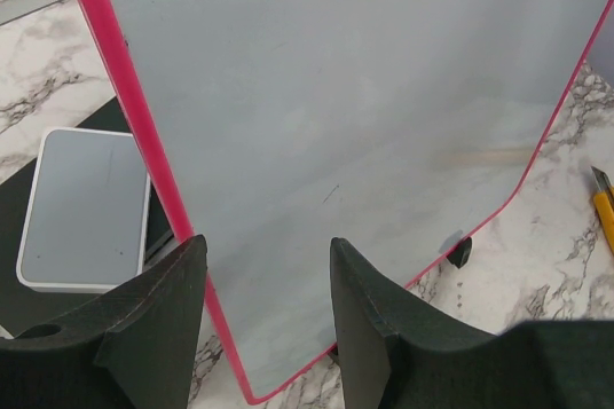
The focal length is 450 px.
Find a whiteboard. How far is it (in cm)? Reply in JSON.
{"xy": [346, 73], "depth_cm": 16.1}
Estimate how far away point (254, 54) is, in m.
0.13
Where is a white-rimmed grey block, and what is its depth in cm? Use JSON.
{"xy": [84, 231], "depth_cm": 27.1}
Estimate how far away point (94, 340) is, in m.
0.07
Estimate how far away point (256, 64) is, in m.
0.14
